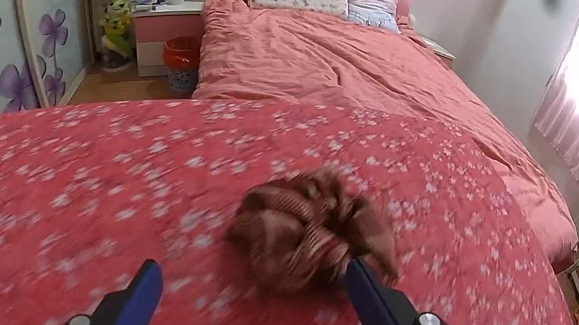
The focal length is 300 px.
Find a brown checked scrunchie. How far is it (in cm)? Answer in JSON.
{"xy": [312, 230], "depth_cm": 14.2}
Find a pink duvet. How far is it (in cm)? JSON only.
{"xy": [329, 61], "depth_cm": 103.9}
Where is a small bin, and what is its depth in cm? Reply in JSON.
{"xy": [181, 63], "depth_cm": 143.1}
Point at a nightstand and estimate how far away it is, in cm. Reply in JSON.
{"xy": [162, 23], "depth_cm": 141.8}
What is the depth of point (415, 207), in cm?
20.9
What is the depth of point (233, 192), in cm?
19.4
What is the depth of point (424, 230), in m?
0.194
